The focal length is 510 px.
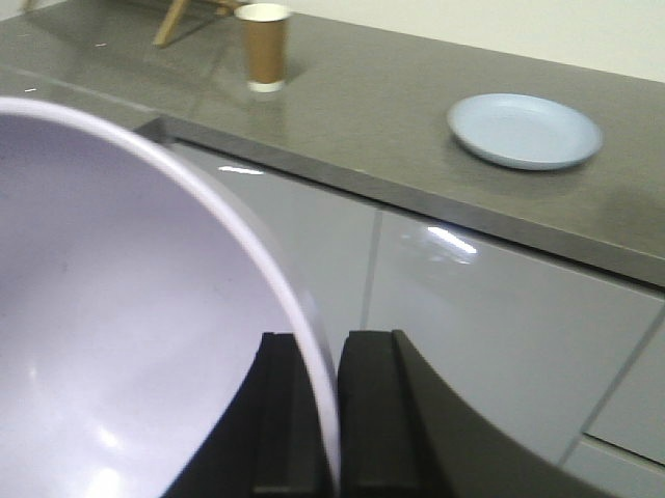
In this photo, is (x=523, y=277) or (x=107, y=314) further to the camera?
(x=523, y=277)

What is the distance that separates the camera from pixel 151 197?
0.140 m

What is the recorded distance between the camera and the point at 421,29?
1224 mm

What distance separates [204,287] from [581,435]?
35.75 inches

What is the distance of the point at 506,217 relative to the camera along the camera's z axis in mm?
691

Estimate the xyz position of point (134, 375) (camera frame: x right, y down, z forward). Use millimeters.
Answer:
(-64, 46, 165)

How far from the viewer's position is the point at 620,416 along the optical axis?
81.1cm

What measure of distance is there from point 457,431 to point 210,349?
102 millimetres

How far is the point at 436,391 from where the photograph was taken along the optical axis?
8.8cm

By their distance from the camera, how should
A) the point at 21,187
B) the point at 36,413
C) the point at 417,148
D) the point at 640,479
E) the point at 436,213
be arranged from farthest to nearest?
1. the point at 640,479
2. the point at 417,148
3. the point at 436,213
4. the point at 36,413
5. the point at 21,187

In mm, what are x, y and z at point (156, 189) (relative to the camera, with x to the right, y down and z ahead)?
(-48, -12, 138)

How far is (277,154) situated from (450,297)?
35.6 cm

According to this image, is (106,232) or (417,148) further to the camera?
(417,148)

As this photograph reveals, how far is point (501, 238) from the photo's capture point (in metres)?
0.721

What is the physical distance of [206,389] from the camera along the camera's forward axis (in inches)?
6.38

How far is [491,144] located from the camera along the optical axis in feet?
2.660

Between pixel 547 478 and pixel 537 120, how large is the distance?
0.892 metres

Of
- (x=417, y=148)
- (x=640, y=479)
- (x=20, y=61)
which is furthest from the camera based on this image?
(x=20, y=61)

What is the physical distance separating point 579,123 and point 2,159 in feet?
2.894

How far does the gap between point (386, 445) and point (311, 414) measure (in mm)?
14

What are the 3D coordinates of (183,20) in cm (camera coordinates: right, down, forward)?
(-36.7, -51.7, 125.5)

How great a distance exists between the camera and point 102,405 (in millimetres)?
165

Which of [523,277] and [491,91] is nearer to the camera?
[523,277]
